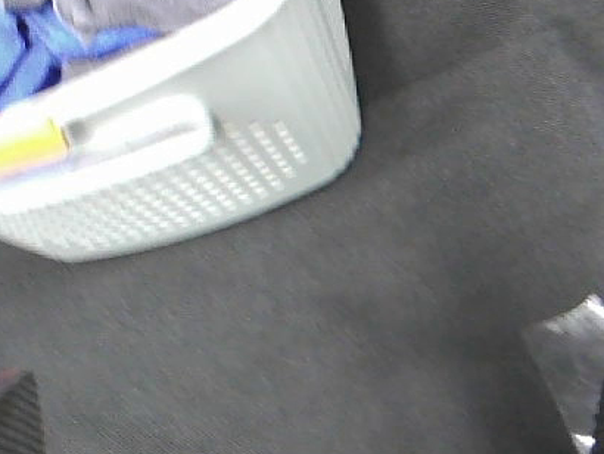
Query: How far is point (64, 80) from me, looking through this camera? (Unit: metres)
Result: 0.447
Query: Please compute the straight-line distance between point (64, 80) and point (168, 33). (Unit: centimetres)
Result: 7.0
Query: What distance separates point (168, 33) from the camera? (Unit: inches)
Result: 17.4
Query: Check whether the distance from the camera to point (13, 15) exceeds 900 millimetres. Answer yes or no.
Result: no
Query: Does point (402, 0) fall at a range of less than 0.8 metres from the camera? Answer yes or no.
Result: yes
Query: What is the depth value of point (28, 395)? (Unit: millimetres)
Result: 116
